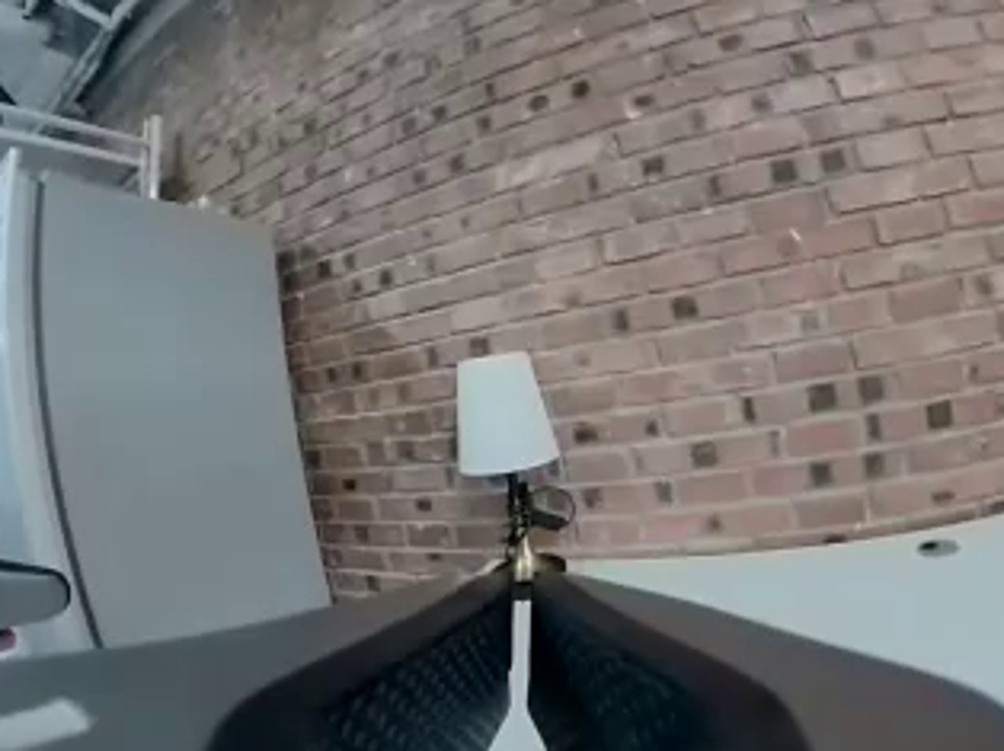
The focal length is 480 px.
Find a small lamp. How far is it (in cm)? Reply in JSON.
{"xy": [503, 420], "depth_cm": 70.5}
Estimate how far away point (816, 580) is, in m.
0.559
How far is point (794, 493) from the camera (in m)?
0.675
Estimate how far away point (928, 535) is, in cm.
56.7
